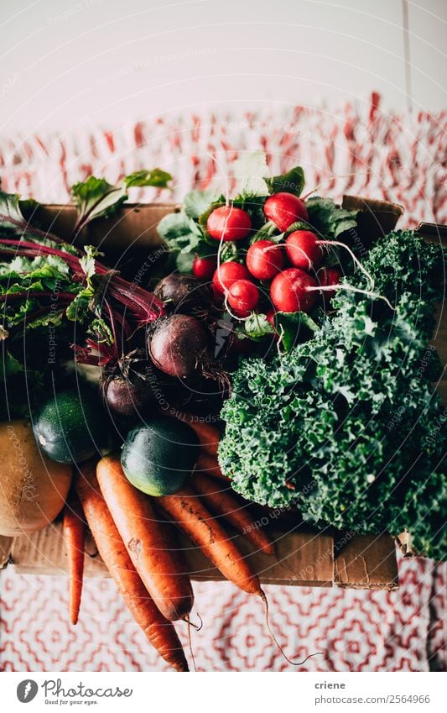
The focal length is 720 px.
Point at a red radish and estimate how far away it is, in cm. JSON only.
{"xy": [293, 290], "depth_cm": 50.1}
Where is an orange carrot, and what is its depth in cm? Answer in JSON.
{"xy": [127, 572], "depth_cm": 54.4}
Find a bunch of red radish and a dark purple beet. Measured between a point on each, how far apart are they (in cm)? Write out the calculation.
Bunch of red radish: at (268, 261), depth ≈ 50.9 cm
Dark purple beet: at (179, 346), depth ≈ 49.5 cm
Gap in the image plane ≈ 8.7 cm
Depth gap = 50.9 - 49.5 = 1.4 cm
Distance = √(gap in the image plane² + depth gap²) = √(8.7² + 1.4²) = 8.8 cm
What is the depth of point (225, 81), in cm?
66.6
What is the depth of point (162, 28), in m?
0.648
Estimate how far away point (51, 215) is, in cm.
59.5
